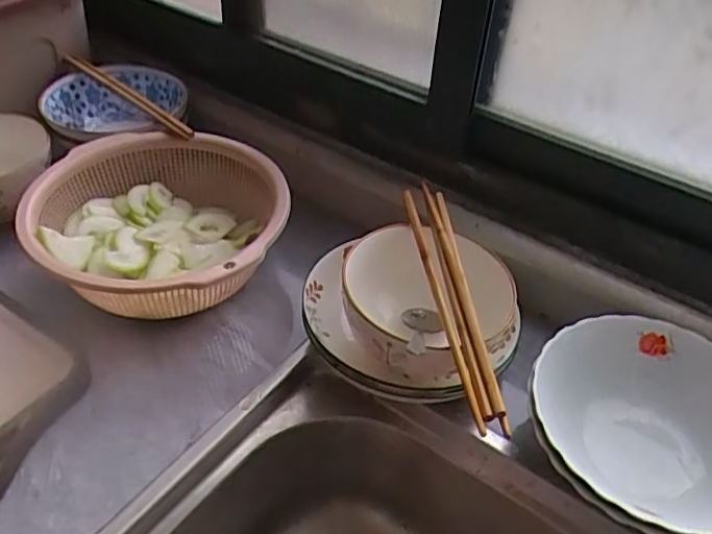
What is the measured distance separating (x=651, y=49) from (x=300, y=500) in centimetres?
46.4

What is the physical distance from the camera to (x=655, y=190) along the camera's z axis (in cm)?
48.1

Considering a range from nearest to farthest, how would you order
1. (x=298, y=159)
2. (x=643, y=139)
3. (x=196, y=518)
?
1. (x=196, y=518)
2. (x=643, y=139)
3. (x=298, y=159)

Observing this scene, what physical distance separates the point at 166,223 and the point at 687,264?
454 millimetres

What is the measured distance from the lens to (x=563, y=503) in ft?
1.468

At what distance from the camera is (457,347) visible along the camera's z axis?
0.413 metres

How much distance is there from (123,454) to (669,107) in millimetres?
485

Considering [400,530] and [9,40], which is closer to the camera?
[400,530]

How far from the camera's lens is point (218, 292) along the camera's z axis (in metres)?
0.520

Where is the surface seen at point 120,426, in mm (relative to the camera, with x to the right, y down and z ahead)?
(-178, 120, 473)

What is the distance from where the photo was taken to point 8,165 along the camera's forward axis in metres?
0.615

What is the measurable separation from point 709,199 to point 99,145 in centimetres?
53.0

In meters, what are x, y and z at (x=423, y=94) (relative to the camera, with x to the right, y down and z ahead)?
(0.060, -0.153, 0.556)

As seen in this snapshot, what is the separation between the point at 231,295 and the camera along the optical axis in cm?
55.6

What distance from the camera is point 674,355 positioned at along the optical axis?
478mm

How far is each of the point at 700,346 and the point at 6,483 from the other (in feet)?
1.670

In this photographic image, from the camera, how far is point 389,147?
2.018 ft

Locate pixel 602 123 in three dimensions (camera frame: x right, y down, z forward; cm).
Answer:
(20.2, -11.8, 51.5)

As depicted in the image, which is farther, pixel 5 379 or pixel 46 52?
pixel 46 52

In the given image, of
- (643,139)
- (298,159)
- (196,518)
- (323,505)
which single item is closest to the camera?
(196,518)

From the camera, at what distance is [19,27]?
0.671m

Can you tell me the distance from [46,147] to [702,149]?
23.47 inches
